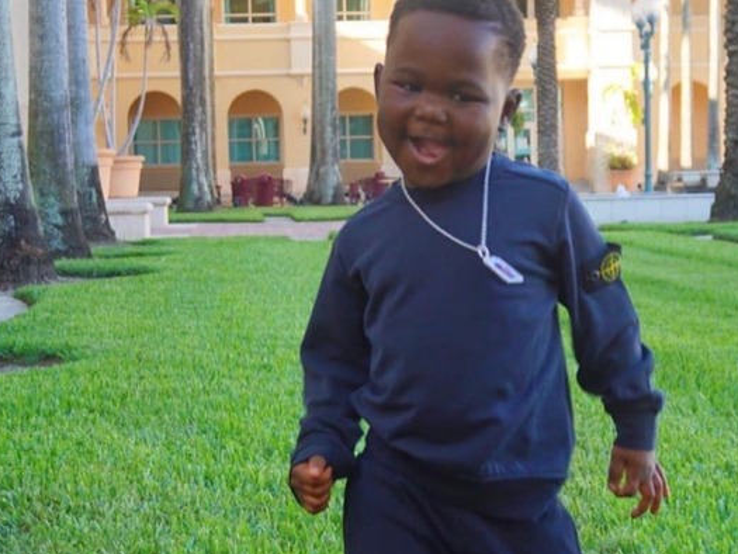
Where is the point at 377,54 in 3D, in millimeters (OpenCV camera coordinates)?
(262, -6922, 53345)

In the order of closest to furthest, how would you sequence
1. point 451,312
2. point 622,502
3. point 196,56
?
point 451,312, point 622,502, point 196,56

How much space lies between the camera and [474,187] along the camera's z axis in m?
3.08

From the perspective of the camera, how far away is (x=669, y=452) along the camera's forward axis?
5978 mm

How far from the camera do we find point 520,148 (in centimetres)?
5603

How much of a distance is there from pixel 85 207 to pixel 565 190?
63.7 feet

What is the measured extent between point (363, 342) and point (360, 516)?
0.37 metres

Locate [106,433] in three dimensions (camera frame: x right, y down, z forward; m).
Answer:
(-0.99, 0.59, 6.52)

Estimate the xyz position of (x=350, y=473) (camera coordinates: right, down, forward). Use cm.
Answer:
(-3, 36, 316)

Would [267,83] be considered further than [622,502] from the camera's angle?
Yes

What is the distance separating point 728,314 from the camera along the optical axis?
37.2ft

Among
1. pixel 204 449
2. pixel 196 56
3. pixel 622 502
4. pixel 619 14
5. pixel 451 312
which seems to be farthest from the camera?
pixel 619 14

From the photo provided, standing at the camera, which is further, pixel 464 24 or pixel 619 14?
pixel 619 14

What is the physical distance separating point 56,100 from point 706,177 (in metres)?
25.5

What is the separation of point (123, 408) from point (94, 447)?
3.40 feet

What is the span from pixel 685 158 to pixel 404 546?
4953 centimetres

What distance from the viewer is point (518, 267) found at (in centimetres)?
302

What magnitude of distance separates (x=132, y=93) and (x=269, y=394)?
47.5m

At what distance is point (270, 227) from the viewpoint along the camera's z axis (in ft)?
99.2

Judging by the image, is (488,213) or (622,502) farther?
(622,502)

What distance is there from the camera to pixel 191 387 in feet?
25.5

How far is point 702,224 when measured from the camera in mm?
25419

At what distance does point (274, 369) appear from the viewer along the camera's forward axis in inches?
333
